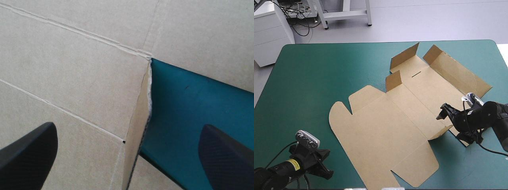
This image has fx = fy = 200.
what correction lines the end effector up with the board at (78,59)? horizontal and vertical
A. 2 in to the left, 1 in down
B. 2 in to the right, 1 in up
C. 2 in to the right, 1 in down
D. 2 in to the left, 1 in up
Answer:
D.
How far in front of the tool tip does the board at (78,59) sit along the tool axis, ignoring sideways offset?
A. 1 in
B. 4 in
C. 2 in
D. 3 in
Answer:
B.
